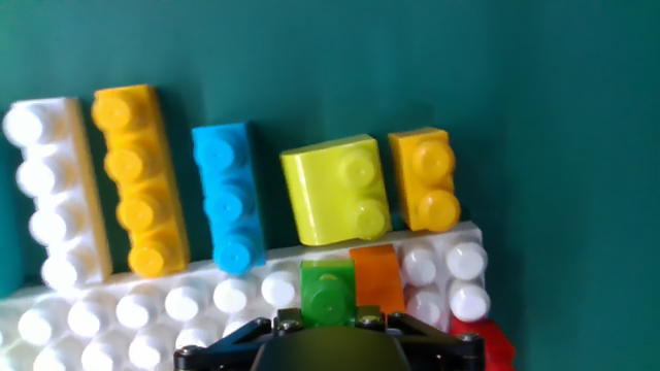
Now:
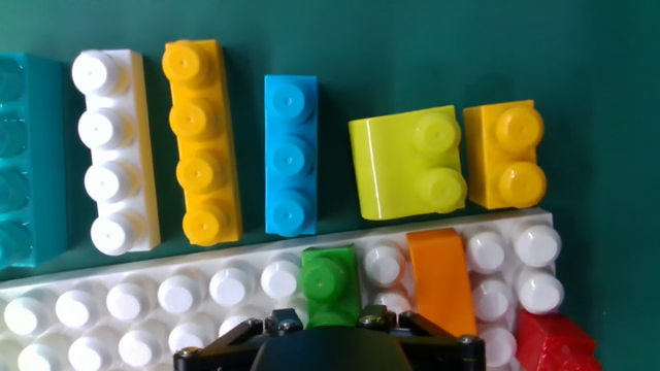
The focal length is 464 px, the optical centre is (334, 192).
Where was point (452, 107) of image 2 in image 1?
[373, 141]
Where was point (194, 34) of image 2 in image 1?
[124, 78]
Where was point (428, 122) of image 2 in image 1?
[350, 159]
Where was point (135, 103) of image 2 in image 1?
[74, 147]
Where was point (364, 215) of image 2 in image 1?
[302, 241]
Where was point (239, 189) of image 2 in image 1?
[184, 218]
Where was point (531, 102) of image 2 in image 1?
[445, 133]
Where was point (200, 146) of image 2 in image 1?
[139, 188]
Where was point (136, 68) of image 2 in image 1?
[72, 114]
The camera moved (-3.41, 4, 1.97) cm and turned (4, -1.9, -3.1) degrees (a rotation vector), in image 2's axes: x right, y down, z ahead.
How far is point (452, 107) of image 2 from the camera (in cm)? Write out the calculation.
Match in image 1: (373, 141)
Lens distortion: small
Corrected for the turn = (373, 141) rotated by (-4, 1.9, 3.1) degrees = (390, 176)
Disparity in y = 176 - 107 = 69 px
Pixels from centre = 176 - 192 = -16 px
Depth = (focal length * move down - pixels from centre * move ahead) / disparity = (464 * 4 - (-16) * 1.97) / 69 = (1856 - (-31.52)) / 69 = 1887.52 / 69 = 27.4 cm
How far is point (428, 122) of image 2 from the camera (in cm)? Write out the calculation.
Match in image 1: (350, 159)
Lens distortion: small
Corrected for the turn = (350, 159) rotated by (-4, 1.9, 3.1) degrees = (366, 193)
Disparity in y = 193 - 122 = 71 px
Pixels from centre = 193 - 192 = 1 px
Depth = (focal length * move down - pixels from centre * move ahead) / disparity = (464 * 4 - 1 * 1.97) / 71 = (1856 - 1.97) / 71 = 1854.03 / 71 = 26.1 cm
